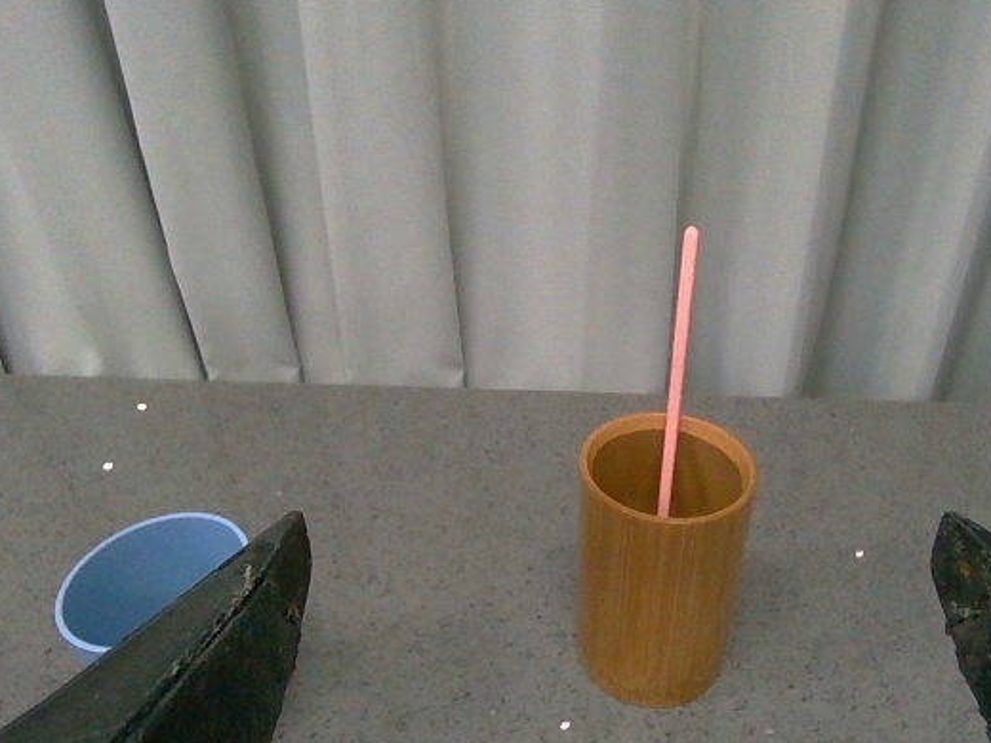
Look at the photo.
Query: If you cut out the blue cup at [155, 561] and the salmon-pink chopstick at [692, 233] and pasted them in a row keeping their left-to-right order, which would be leftmost, the blue cup at [155, 561] or the salmon-pink chopstick at [692, 233]?
Result: the blue cup
Query: A cursor meant for the blue cup at [155, 561] was placed on the salmon-pink chopstick at [692, 233] by mistake. Which direction, as seen in this photo, corrects it: left or right?
Result: left
Query: If the photo were flipped upside down, which of the salmon-pink chopstick at [692, 233] or the blue cup at [155, 561] would end up nearer the top edge?
Result: the blue cup
